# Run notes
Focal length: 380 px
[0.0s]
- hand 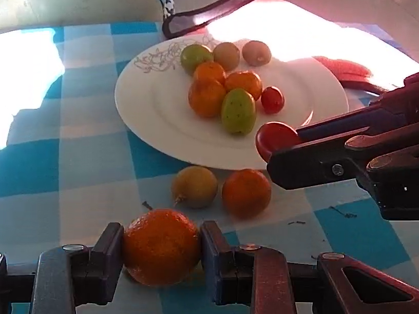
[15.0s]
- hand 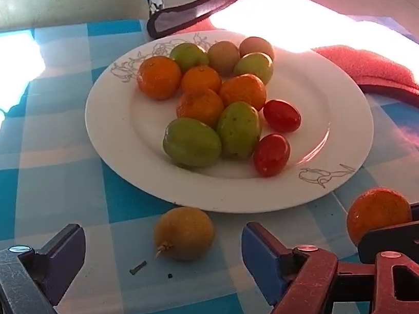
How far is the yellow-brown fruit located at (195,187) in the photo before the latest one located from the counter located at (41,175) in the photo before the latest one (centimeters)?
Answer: 11.8cm
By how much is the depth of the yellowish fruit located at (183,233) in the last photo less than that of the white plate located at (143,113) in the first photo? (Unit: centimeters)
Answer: 13.0cm
